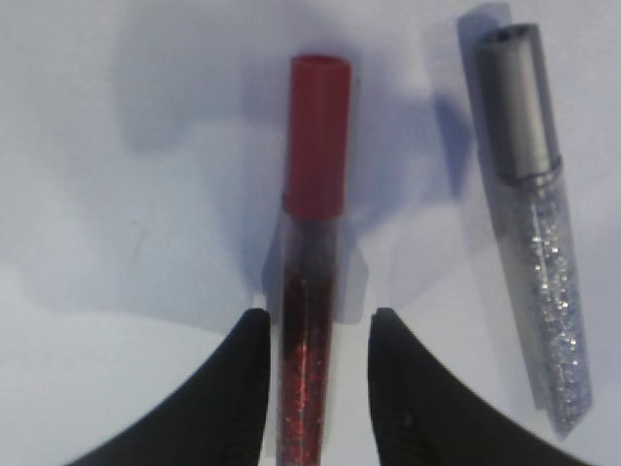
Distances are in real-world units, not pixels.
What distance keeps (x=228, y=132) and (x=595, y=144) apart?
3.43 inches

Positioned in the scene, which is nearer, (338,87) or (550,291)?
(338,87)

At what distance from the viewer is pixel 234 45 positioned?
9.6 cm

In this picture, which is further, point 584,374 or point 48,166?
point 584,374

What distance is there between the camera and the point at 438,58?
10.2cm

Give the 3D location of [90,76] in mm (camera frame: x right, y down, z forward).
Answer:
(-44, -28, 96)

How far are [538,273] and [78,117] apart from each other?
0.112 metres

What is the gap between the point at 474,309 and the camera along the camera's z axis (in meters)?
0.137

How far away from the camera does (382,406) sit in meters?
0.101

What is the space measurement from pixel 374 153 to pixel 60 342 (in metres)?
0.094

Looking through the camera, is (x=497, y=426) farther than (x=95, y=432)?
No

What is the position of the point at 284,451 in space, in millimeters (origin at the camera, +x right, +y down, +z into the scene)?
(-8, 69, 140)

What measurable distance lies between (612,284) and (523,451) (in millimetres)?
95

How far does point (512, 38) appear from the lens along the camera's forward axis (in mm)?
94

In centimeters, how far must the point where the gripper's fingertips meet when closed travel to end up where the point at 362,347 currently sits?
2.3

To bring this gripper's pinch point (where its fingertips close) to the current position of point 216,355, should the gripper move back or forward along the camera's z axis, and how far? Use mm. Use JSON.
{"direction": "back", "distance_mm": 27}

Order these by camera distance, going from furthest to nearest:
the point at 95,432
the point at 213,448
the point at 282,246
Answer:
the point at 95,432 → the point at 282,246 → the point at 213,448

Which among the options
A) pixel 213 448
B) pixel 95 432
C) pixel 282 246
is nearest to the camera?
pixel 213 448

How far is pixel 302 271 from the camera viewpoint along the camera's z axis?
11.1 centimetres

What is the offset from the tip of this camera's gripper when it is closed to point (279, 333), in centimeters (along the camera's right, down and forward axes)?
(-1.0, -0.1, 0.7)

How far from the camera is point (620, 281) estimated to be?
0.138 m

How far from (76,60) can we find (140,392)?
91 millimetres

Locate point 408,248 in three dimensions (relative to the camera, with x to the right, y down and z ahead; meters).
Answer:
(0.025, 0.008, 0.124)

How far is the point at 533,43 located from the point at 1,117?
0.351ft

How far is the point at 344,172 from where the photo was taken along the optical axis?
10.5cm

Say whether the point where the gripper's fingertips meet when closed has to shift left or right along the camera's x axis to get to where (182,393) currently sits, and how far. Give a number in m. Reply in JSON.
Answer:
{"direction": "left", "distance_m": 0.024}

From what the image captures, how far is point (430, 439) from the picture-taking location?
67 millimetres
